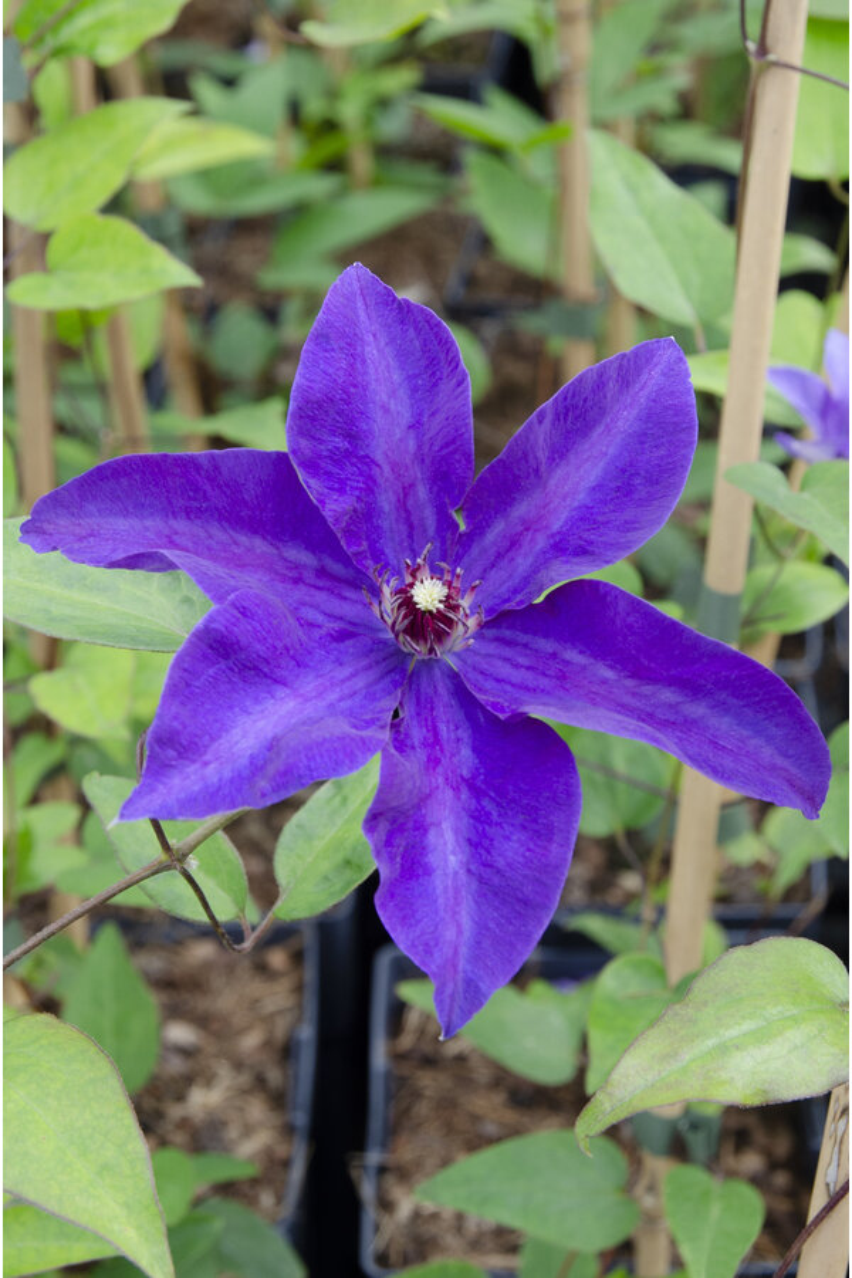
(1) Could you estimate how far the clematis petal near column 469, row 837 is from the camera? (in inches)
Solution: 14.2 inches
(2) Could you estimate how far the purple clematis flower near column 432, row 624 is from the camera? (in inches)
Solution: 15.2 inches
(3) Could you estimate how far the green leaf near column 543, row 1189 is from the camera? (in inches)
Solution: 21.3 inches
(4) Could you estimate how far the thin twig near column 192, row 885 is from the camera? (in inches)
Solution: 15.5 inches
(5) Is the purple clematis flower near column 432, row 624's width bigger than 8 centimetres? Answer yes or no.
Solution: Yes
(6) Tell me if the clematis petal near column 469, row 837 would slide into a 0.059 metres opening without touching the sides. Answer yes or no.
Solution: Yes
